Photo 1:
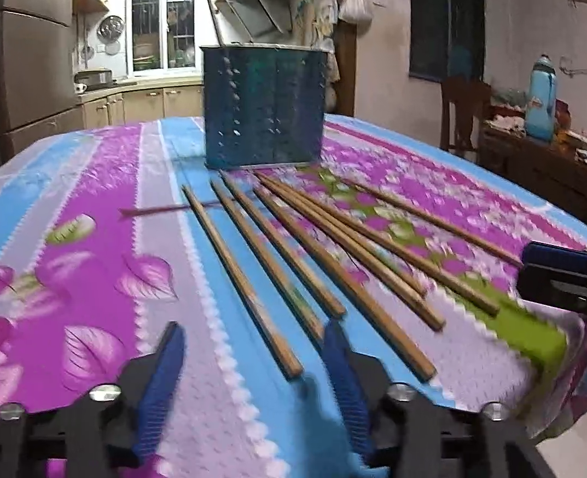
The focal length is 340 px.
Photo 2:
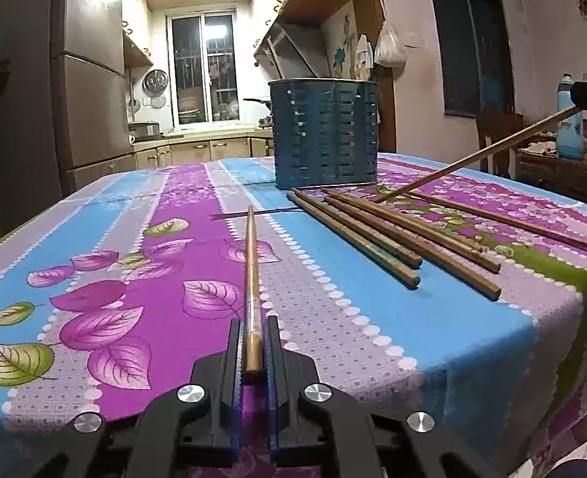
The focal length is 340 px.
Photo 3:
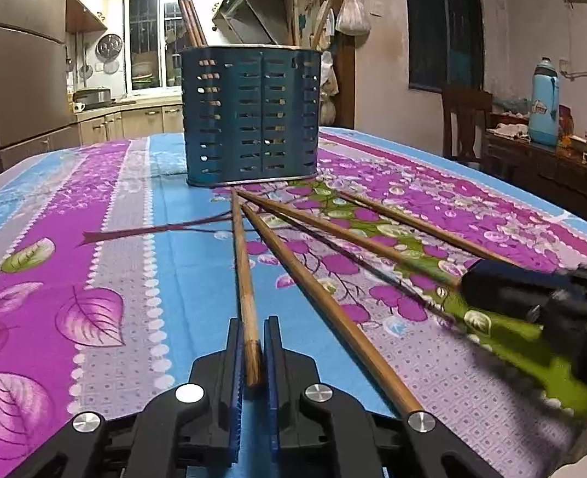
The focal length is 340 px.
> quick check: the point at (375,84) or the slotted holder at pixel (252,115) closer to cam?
The slotted holder at pixel (252,115).
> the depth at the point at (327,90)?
1568 mm.
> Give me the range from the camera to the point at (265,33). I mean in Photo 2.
2458 mm.
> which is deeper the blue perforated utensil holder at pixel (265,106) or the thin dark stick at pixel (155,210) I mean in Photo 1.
The blue perforated utensil holder.
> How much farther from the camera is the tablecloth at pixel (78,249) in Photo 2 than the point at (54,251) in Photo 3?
48 mm.
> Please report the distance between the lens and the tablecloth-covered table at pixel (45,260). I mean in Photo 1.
187 mm.
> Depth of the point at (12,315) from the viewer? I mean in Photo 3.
127 mm.
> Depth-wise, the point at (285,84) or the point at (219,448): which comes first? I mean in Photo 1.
The point at (219,448).
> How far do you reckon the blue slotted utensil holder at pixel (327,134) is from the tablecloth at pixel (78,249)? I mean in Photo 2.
312 mm.
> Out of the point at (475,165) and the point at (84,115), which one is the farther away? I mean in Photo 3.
The point at (475,165).
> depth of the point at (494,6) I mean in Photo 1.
1668 mm.
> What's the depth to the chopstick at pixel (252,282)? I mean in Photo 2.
178 mm.
